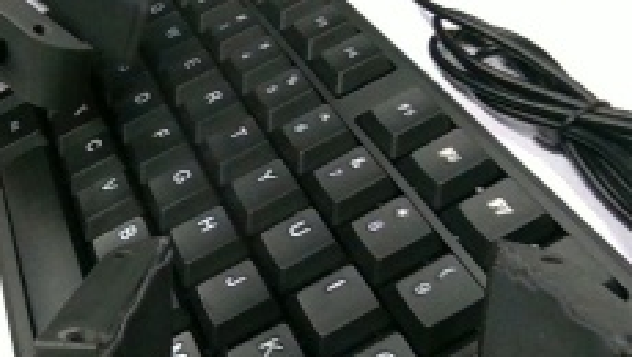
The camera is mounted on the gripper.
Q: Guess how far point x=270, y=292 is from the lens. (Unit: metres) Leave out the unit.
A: 0.132
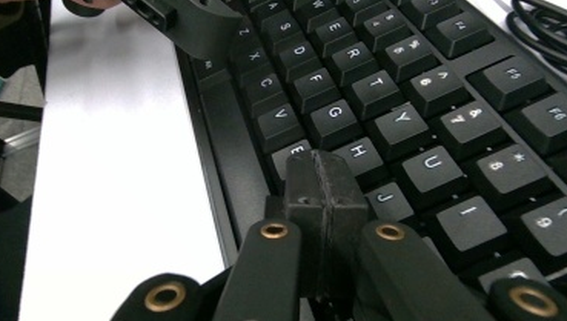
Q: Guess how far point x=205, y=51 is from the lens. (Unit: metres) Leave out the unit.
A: 0.108
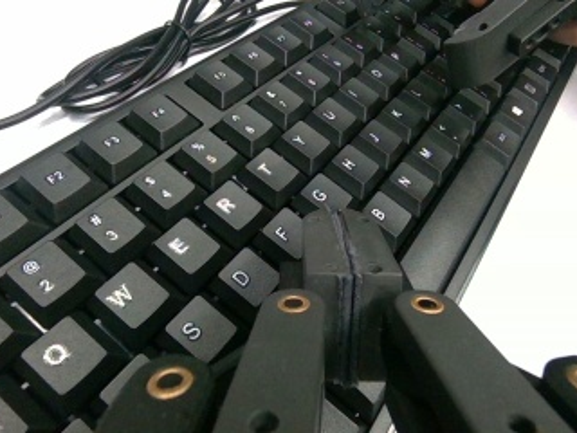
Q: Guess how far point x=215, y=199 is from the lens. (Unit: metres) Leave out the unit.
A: 0.119
